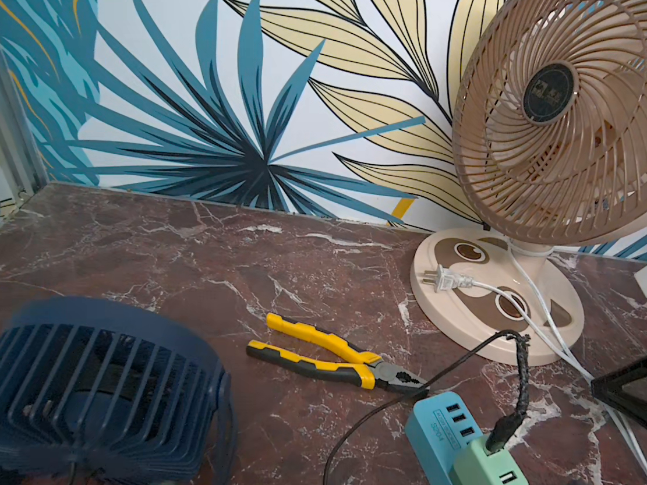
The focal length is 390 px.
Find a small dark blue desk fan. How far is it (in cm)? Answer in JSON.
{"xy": [99, 389], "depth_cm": 19.9}
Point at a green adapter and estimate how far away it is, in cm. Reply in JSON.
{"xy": [488, 478], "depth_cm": 25.6}
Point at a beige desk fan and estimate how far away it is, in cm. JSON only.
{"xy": [608, 76], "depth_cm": 31.7}
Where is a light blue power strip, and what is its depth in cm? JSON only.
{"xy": [437, 440], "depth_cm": 31.8}
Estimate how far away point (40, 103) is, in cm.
49.2
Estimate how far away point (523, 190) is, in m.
0.365
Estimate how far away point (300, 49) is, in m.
0.467
